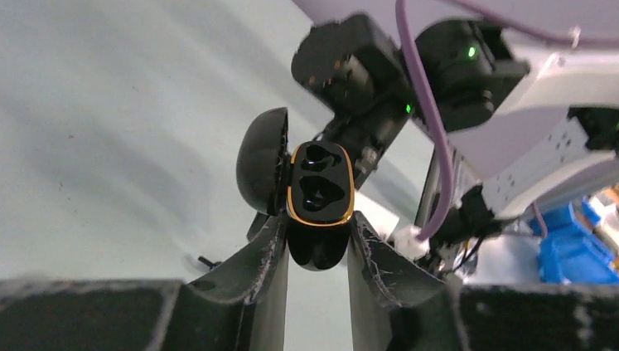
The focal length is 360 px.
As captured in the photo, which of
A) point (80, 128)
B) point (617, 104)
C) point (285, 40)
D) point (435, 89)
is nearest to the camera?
point (435, 89)

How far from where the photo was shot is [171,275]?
376 millimetres

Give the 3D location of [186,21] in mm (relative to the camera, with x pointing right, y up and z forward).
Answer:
(-195, 244, 571)

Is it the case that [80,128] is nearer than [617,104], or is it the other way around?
[617,104]

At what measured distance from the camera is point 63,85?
0.408 meters

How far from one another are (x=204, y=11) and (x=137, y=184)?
1.174 feet

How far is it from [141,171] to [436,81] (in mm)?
327

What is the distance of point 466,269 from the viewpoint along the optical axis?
0.676m

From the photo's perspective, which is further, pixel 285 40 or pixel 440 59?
pixel 285 40

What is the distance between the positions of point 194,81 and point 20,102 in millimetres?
205

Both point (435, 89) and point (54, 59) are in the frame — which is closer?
point (435, 89)

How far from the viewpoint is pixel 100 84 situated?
434mm

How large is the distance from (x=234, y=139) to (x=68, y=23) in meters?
0.244

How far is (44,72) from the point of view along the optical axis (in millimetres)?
403

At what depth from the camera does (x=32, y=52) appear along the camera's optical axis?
406mm

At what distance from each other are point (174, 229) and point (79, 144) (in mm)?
133

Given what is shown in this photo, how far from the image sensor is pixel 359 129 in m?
0.306

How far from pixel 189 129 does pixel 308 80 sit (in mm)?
269

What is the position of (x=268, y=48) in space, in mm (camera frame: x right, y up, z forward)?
(-76, 235, 663)

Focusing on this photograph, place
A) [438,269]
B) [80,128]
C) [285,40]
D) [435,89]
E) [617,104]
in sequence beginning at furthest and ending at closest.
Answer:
[285,40] → [438,269] → [80,128] → [617,104] → [435,89]

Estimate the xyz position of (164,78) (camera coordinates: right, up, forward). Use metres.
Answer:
(-0.197, 0.132, 0.492)

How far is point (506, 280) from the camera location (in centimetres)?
75.1

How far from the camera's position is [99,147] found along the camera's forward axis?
398mm
